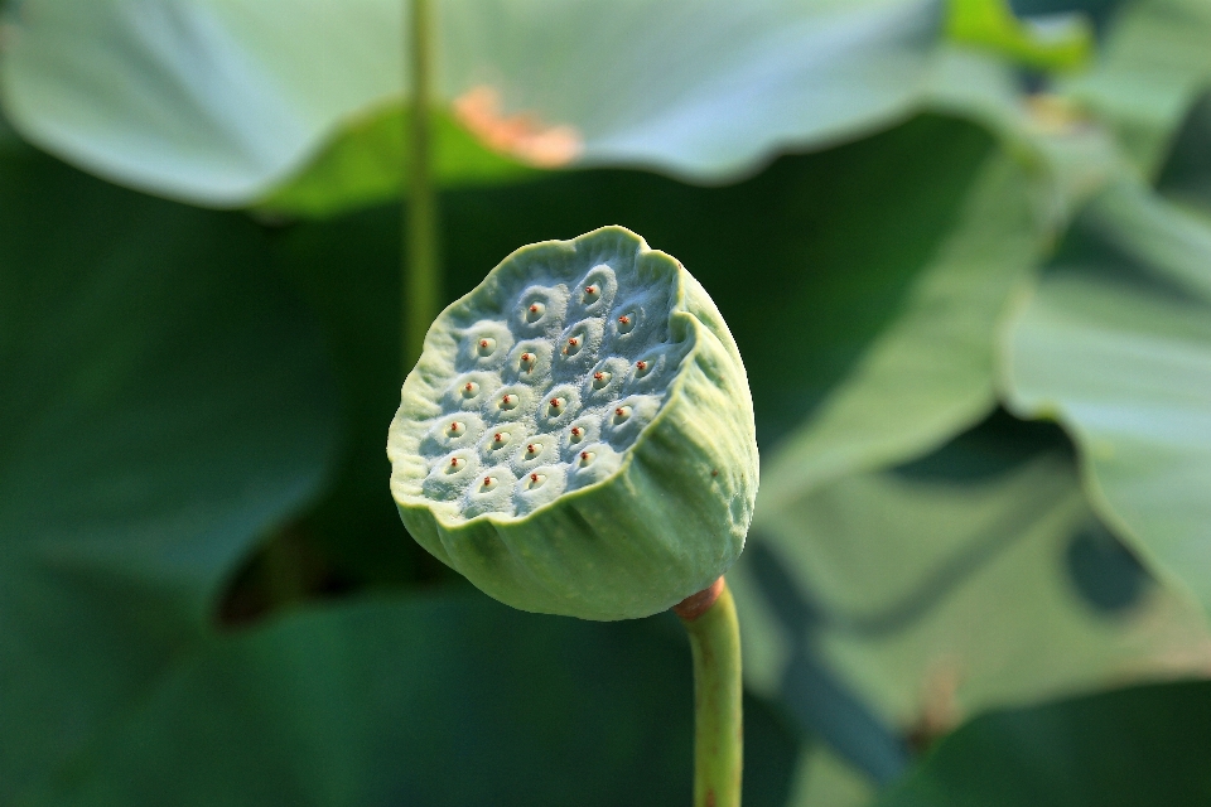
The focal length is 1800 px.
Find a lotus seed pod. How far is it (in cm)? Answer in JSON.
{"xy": [580, 431], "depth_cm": 40.8}
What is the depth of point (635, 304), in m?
0.418
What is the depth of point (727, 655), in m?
0.455
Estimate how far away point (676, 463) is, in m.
0.400
